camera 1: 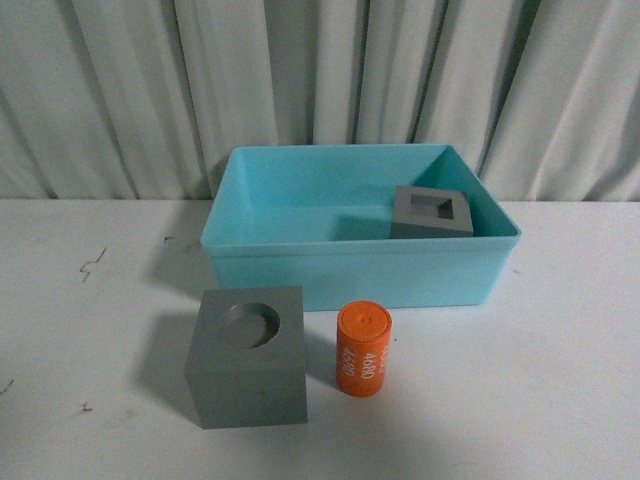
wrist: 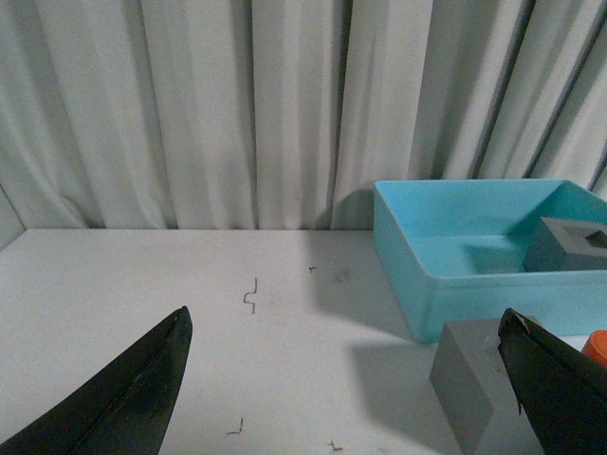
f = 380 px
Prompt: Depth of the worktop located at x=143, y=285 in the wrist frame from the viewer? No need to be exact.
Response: Somewhere near 51 centimeters.

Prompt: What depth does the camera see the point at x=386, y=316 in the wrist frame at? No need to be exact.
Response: Estimated at 47 centimeters.

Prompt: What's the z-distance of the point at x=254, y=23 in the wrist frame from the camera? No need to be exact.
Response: Estimated at 45 centimeters.

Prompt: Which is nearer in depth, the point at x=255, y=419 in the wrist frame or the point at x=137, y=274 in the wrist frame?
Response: The point at x=255, y=419 in the wrist frame, I think.

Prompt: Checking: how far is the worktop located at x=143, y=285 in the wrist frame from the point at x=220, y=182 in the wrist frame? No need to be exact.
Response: That's roughly 19 centimeters.

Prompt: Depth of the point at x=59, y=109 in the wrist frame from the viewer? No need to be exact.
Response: 52 centimeters from the camera.

